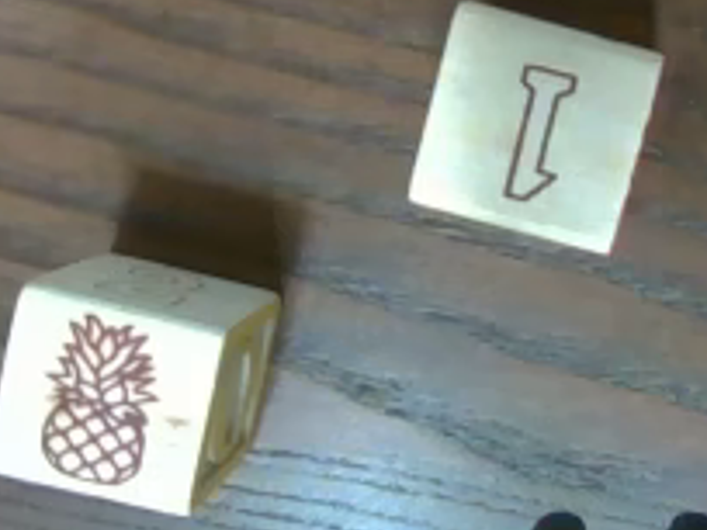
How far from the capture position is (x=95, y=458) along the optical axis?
177 millimetres

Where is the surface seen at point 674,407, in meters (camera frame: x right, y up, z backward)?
(0.055, -0.025, -0.189)

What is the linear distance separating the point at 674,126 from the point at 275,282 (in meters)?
0.072

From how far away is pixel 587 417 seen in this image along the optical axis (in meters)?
0.192

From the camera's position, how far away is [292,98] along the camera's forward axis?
0.194 m

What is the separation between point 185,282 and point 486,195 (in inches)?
2.23

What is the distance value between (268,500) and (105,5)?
8.8 cm

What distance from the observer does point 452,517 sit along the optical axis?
200mm

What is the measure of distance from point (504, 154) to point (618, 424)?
0.060m

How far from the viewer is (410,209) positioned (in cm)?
19.3

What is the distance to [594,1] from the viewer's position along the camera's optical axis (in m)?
0.180

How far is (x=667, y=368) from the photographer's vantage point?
18.8 centimetres

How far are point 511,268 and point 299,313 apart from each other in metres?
0.037

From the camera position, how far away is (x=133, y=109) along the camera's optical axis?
20.0cm

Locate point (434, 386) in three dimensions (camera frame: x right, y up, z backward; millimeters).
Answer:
(15, -21, -197)

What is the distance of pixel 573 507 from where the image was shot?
195mm

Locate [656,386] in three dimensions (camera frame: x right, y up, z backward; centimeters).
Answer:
(5.2, -2.1, -18.9)

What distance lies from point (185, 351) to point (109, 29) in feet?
0.198
